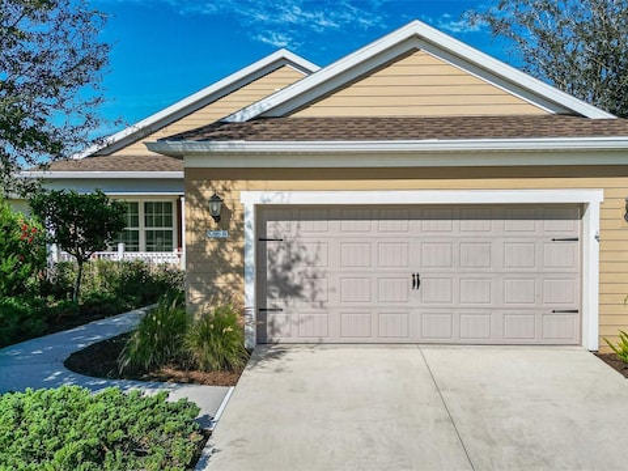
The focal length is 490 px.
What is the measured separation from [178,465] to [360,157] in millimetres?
4674

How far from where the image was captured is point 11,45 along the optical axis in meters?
6.29

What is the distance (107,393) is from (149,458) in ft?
3.59

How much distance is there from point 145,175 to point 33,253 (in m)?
3.23

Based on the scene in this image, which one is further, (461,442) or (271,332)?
(271,332)

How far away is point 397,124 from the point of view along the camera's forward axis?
7711 millimetres

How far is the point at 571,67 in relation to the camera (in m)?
13.7

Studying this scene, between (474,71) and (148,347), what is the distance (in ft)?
21.8

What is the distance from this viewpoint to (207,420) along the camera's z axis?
482 centimetres

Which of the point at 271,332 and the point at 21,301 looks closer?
the point at 271,332

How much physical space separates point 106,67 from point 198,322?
166 inches

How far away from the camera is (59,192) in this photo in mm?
10142

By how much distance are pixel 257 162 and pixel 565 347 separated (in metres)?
5.37

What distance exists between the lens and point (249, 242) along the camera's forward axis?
7271 millimetres

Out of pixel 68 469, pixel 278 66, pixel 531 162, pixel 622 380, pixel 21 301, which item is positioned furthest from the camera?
pixel 278 66

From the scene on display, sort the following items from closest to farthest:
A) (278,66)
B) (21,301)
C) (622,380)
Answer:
(622,380) < (21,301) < (278,66)

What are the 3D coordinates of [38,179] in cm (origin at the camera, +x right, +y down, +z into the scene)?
(-414, -84, 751)

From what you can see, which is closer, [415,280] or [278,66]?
[415,280]

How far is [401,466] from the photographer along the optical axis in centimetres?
390

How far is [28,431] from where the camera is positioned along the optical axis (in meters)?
4.09

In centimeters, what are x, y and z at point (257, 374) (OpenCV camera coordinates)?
(-71, 174, 611)

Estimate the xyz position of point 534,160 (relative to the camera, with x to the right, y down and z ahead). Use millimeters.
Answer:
(3191, -1089, 6899)

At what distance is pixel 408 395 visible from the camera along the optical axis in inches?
210
